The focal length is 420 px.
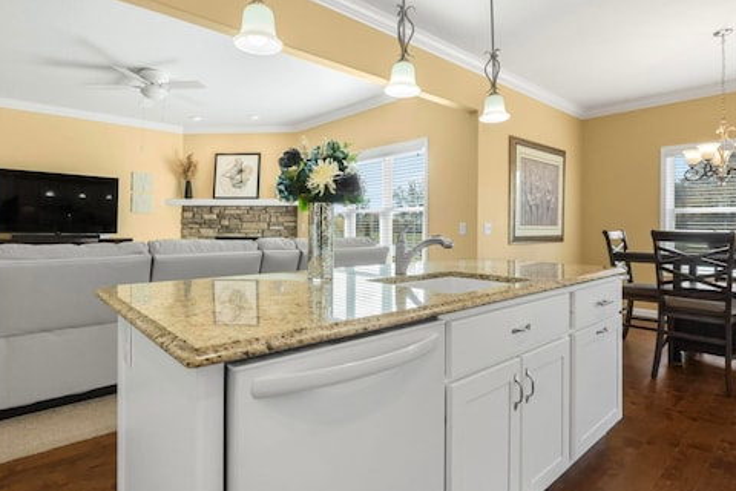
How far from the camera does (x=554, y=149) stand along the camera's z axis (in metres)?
4.83

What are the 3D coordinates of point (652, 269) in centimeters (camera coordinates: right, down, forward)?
(318, 26, 486)

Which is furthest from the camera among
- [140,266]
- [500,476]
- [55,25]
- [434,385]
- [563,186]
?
[563,186]

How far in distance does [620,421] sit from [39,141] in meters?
6.65

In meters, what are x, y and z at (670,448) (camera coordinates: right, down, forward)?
(1.46, 0.98, 2.14)

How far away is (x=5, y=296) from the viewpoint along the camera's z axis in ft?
7.27

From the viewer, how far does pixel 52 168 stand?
535cm

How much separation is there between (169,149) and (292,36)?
4689mm

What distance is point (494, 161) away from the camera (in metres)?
4.09

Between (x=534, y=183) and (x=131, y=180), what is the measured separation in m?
5.40

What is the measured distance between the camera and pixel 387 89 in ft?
6.47

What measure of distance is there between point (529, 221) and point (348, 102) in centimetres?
261

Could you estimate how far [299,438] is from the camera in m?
0.84

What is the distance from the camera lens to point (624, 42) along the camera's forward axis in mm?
3363

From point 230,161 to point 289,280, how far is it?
5488 millimetres

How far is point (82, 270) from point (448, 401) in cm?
228

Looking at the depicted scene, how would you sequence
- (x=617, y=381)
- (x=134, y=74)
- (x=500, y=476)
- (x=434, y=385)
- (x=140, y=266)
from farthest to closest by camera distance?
(x=134, y=74)
(x=140, y=266)
(x=617, y=381)
(x=500, y=476)
(x=434, y=385)

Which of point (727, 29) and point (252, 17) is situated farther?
point (727, 29)

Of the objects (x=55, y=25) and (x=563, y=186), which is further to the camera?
(x=563, y=186)

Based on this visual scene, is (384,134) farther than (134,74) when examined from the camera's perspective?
Yes

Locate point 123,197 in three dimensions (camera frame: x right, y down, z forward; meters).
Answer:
(-3.52, -0.70, 5.94)

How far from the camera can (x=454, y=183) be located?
426cm

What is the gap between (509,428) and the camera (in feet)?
4.68
